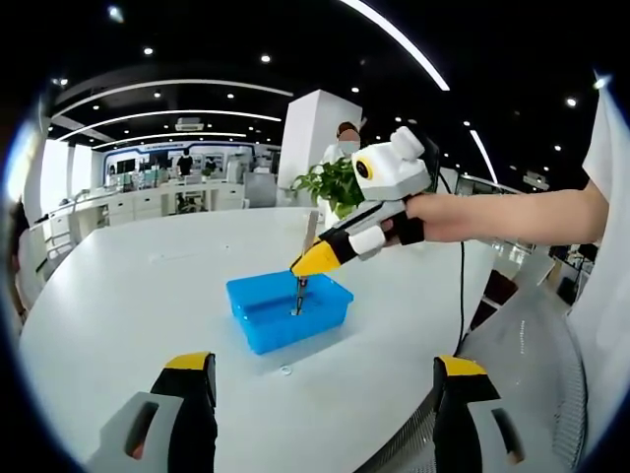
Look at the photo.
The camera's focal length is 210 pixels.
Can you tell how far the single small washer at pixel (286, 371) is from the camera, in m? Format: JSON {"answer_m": 0.23}
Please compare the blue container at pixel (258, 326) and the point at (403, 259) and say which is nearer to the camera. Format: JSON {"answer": "blue container at pixel (258, 326)"}
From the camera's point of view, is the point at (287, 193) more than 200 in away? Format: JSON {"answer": false}
